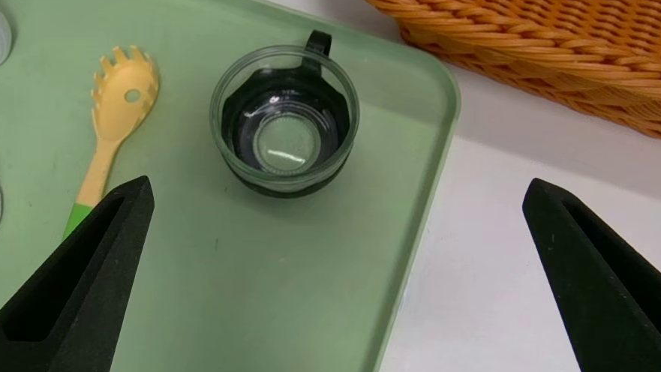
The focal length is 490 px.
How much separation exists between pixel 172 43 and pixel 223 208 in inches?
4.53

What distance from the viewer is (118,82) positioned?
29.5 cm

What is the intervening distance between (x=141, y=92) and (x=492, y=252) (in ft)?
0.76

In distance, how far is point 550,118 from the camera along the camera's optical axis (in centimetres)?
31.7

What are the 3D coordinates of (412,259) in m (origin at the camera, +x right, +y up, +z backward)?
(0.046, -0.042, -0.282)

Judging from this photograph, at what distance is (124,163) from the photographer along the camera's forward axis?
0.29m

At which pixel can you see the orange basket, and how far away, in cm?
(575, 41), 22.8 cm

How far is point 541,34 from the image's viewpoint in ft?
0.75

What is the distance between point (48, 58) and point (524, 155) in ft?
1.00

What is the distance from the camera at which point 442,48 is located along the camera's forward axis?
0.30m

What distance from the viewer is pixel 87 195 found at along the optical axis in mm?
267

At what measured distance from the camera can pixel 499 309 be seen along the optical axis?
28.1cm

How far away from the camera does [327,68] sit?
0.26 metres

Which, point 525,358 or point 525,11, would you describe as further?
point 525,11

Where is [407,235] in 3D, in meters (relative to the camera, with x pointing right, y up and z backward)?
(0.044, -0.029, -0.288)

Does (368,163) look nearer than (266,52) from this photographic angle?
No

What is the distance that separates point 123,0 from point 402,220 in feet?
0.76

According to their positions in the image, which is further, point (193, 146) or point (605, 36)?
point (605, 36)
